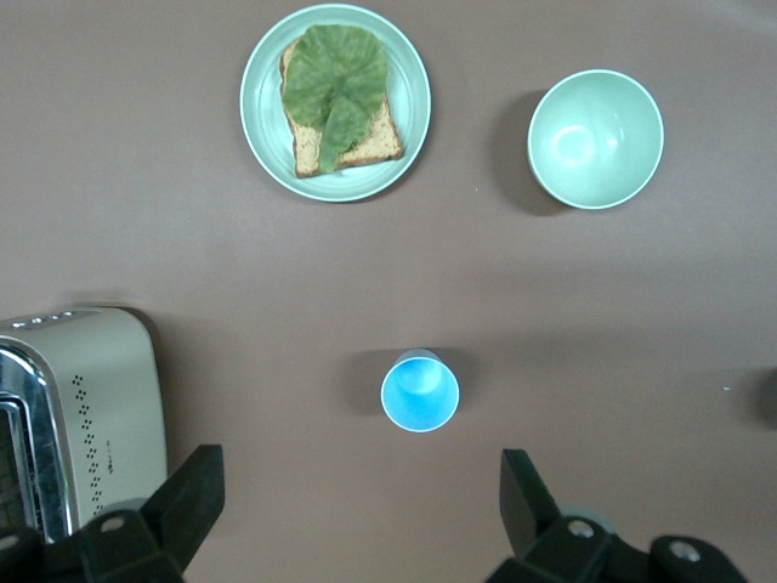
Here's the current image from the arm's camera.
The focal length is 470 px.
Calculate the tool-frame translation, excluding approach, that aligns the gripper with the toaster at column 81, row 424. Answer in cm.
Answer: Aligning the claw with the toaster at column 81, row 424 in the end effector's frame takes 25.6 centimetres to the left and 6.8 centimetres down.
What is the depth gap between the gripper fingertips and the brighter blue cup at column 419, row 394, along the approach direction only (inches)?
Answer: That'd be 14.6 inches.
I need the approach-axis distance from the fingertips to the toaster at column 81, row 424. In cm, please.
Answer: About 23.0 centimetres.
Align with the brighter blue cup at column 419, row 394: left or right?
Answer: Hmm, right.
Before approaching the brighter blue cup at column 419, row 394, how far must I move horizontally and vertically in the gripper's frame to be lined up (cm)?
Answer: You'd move 4.1 centimetres to the right and 8.3 centimetres down.
